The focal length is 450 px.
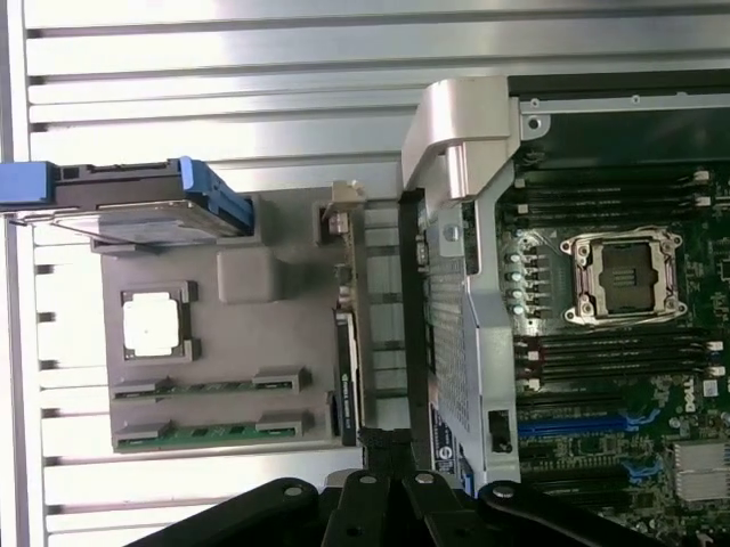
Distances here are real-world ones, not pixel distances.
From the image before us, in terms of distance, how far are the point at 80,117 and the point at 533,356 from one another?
42.1cm

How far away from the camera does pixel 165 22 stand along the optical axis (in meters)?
0.38

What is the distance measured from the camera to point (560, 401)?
1.183 feet

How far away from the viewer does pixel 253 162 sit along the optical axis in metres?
0.38

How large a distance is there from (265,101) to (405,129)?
0.400ft

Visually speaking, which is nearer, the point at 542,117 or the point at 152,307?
the point at 542,117

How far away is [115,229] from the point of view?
0.901ft

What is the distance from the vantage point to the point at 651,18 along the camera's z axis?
38.9cm

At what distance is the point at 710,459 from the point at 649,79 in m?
0.31

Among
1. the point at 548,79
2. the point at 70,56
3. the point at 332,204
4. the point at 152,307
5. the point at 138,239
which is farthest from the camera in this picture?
the point at 70,56

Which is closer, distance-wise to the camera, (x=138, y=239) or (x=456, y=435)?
(x=456, y=435)

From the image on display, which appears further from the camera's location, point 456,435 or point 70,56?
point 70,56

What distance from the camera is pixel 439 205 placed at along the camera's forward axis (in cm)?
31.2

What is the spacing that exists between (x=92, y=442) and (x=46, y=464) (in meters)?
0.04

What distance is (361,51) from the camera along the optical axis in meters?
0.39

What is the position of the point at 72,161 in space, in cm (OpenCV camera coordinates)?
(-24.6, -9.9, 37.5)

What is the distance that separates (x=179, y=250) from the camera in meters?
0.37

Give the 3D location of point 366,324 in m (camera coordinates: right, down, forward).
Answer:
(0.002, 0.038, 0.378)

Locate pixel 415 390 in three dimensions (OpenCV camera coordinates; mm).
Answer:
(42, 90, 363)

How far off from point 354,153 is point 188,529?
33.6cm

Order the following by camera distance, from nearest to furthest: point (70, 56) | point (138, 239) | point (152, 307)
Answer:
1. point (138, 239)
2. point (152, 307)
3. point (70, 56)

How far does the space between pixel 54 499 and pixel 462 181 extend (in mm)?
411

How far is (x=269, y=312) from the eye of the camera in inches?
14.47
